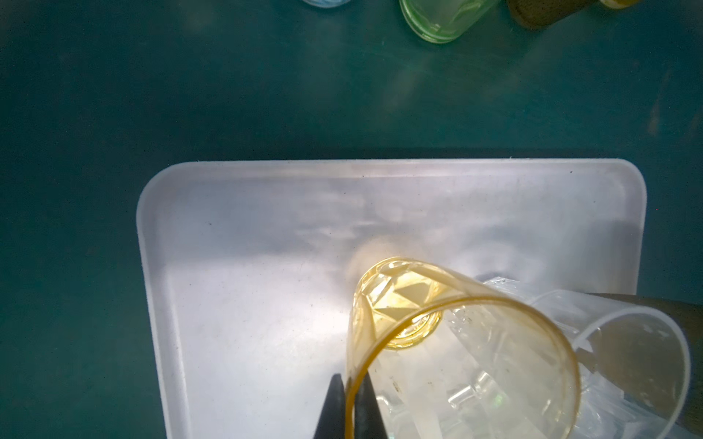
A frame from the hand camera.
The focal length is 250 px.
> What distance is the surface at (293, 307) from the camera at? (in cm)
Somewhere near 17.8 cm.
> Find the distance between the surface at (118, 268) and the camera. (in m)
Roughly 0.160 m from the viewpoint.
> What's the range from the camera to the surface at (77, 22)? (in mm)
143 mm, roughly.
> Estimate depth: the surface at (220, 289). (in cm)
That's 16.9 cm.
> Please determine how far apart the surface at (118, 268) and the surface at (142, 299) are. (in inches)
1.0 in
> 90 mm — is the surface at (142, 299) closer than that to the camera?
no
